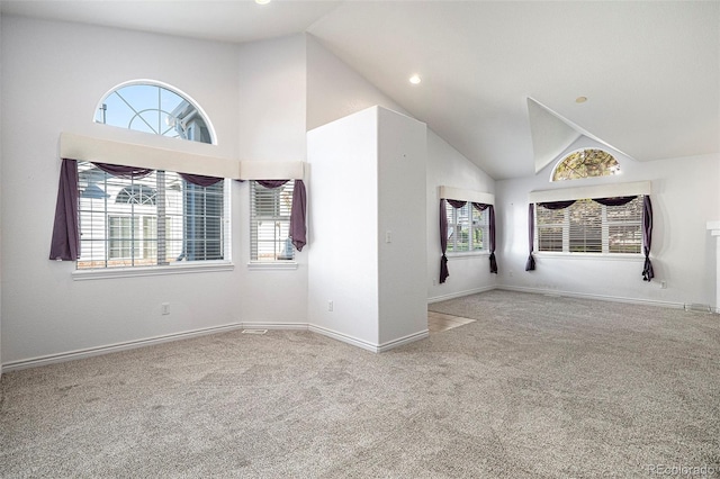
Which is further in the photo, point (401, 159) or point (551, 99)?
point (551, 99)

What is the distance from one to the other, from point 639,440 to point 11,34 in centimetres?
582

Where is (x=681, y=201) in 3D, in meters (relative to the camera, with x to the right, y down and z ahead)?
(5.30, -0.62, 5.88)

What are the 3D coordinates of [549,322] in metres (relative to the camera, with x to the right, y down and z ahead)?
(2.65, 1.16, 4.98)

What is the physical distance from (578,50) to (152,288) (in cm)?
552

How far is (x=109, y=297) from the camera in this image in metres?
3.72

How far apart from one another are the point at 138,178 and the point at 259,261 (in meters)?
1.65

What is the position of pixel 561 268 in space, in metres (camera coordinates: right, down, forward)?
(4.09, 0.58, 7.22)

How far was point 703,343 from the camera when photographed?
3.98m

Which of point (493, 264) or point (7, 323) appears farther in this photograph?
point (493, 264)

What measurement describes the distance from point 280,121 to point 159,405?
3.43 meters

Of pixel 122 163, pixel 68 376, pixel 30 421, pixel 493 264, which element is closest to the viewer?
pixel 30 421

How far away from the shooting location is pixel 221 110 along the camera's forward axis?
4547 millimetres

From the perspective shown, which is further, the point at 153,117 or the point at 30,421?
the point at 153,117

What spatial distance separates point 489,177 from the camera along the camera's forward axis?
26.6 ft

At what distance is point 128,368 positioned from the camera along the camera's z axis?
329cm

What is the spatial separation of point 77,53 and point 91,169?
1.14 meters

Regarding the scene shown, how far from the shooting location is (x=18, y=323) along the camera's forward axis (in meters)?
3.28

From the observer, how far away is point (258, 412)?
2459 mm

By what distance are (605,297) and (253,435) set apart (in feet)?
22.5

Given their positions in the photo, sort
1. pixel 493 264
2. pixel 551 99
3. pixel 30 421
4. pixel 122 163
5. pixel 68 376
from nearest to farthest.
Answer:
pixel 30 421 < pixel 68 376 < pixel 122 163 < pixel 551 99 < pixel 493 264

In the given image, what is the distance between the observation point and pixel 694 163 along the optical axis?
5.76 metres

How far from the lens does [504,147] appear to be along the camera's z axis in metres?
6.71
